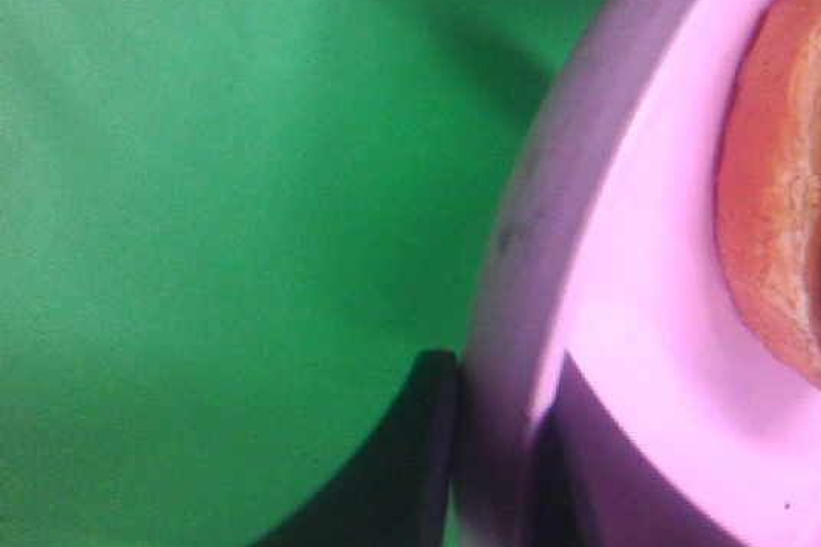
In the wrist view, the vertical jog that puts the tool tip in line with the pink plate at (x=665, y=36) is 59 millimetres up.
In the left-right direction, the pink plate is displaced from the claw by 20 millimetres right.
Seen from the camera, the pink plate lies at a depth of 90 millimetres.
